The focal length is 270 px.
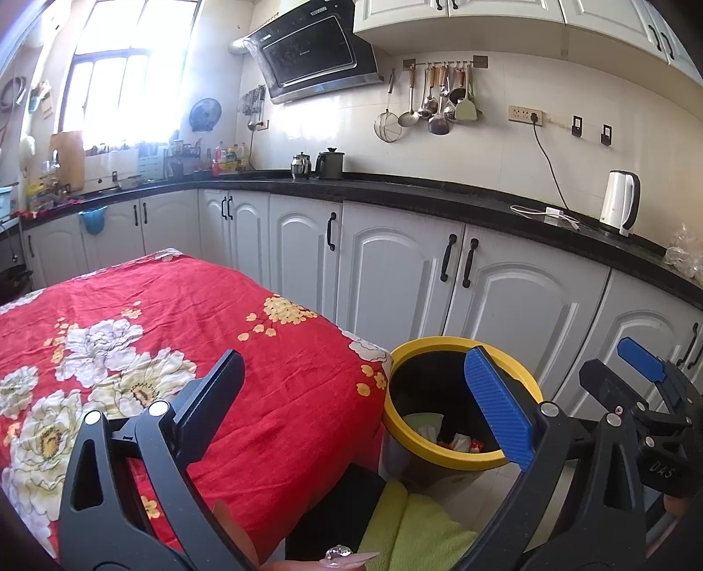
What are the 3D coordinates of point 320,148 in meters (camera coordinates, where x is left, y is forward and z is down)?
(0.186, 1.531, -0.811)

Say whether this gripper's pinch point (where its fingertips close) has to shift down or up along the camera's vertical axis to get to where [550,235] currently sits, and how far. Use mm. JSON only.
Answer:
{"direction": "up", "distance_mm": 133}

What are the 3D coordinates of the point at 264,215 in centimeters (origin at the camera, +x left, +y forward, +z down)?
(37.9, 111.9, -28.3)

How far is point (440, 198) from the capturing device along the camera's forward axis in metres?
0.625

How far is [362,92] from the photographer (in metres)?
1.241

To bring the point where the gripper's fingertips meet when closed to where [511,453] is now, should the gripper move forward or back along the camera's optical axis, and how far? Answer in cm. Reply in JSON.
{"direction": "back", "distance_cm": 7.0}

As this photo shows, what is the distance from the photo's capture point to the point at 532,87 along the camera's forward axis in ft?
2.410

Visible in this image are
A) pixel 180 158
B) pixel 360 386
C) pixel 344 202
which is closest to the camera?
pixel 360 386

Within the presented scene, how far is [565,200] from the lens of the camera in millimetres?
812

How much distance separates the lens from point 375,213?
0.775 m

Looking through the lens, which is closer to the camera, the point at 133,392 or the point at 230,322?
the point at 133,392

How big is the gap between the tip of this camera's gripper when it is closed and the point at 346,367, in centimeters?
19.9

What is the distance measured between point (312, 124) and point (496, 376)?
5.887 ft

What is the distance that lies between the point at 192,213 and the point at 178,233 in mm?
164

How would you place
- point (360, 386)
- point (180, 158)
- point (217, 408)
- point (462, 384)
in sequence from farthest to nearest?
1. point (180, 158)
2. point (462, 384)
3. point (360, 386)
4. point (217, 408)

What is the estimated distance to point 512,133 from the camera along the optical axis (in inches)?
34.38

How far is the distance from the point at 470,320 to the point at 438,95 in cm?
103.0

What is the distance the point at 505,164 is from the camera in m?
0.941

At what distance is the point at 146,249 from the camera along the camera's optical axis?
132.0 centimetres

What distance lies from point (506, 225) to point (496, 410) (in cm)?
58.0

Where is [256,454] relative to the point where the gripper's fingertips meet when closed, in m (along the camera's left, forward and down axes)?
(0.084, 0.062, 0.120)

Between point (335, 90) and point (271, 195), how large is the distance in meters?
0.874

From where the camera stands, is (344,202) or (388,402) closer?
(388,402)

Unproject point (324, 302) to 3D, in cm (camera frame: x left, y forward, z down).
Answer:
(10.1, 102.1, 8.5)

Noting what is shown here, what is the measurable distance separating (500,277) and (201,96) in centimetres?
250.4

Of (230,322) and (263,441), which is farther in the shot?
(230,322)

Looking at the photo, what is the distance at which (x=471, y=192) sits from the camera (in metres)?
1.077
